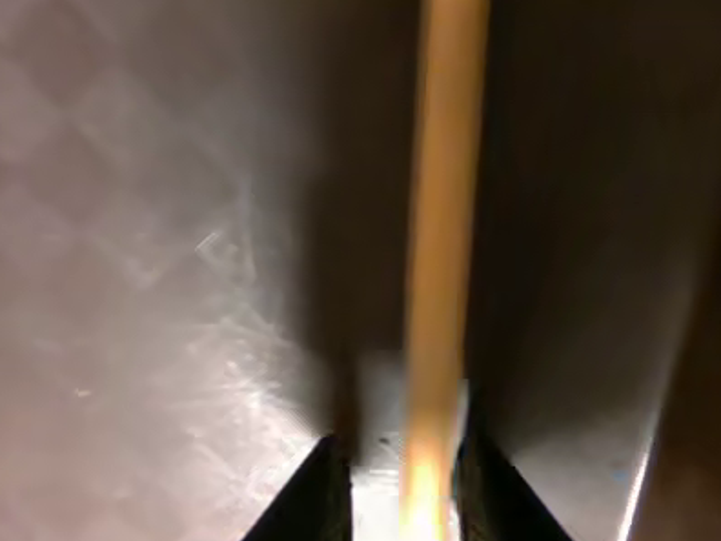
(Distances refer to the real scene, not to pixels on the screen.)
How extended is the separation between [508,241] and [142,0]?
2.37 inches

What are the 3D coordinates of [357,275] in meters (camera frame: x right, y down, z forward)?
(0.000, 0.001, 0.089)

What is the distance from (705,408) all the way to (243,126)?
81mm

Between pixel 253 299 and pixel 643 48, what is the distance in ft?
0.215

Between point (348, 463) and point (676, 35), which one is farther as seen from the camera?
point (348, 463)

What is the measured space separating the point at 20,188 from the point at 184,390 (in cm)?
4.0

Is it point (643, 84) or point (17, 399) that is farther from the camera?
point (17, 399)

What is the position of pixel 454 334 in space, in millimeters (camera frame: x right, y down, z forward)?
(14, 9, 87)

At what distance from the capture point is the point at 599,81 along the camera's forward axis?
0.076 m

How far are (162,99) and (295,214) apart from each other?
2.4cm

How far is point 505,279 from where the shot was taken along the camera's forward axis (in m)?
0.087

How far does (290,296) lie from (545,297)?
0.038 m

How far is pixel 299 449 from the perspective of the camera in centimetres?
10.1

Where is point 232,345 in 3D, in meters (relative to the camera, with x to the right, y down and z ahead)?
(-0.020, 0.012, 0.096)

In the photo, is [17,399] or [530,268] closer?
[530,268]

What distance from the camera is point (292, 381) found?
0.318ft

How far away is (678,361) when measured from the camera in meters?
0.086

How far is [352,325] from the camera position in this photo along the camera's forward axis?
0.092m

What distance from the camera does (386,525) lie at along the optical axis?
0.103 meters

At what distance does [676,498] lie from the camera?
93 millimetres

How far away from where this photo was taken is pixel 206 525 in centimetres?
11.0
